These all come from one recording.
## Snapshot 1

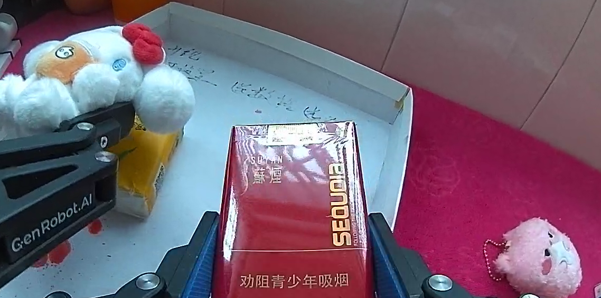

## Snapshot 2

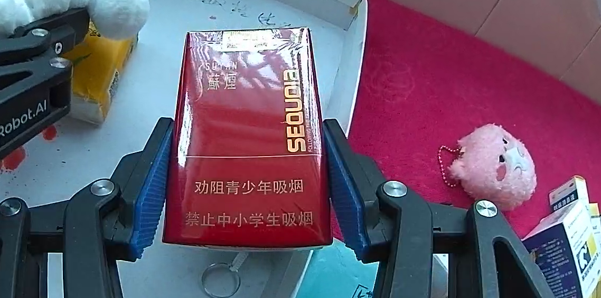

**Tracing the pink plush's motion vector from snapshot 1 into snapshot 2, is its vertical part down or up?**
Up

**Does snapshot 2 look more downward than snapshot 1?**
Yes

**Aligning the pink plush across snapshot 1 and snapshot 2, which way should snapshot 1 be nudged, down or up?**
Up

